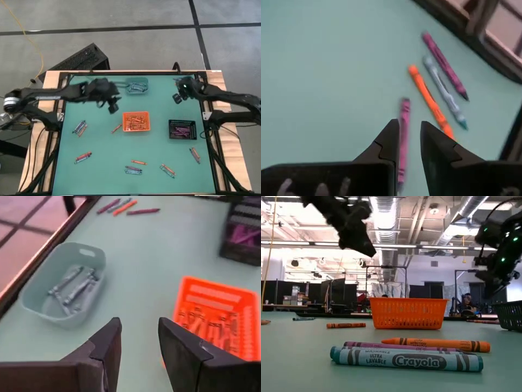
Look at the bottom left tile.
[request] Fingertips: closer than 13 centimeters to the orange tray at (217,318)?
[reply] no
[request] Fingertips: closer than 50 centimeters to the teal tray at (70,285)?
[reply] yes
